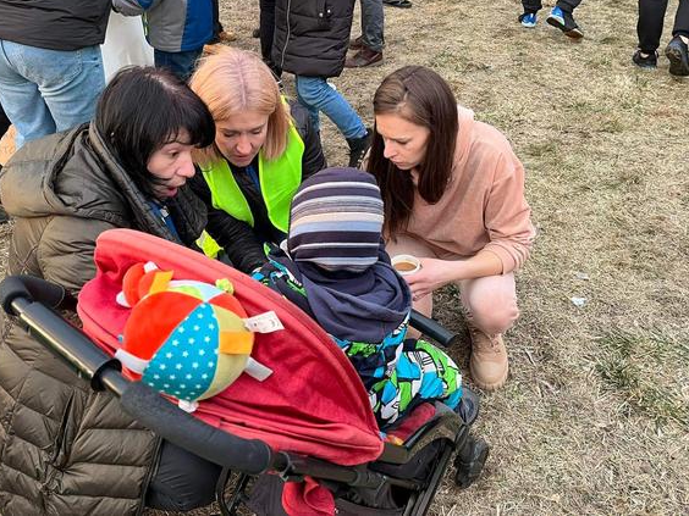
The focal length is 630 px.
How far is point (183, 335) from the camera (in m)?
0.98
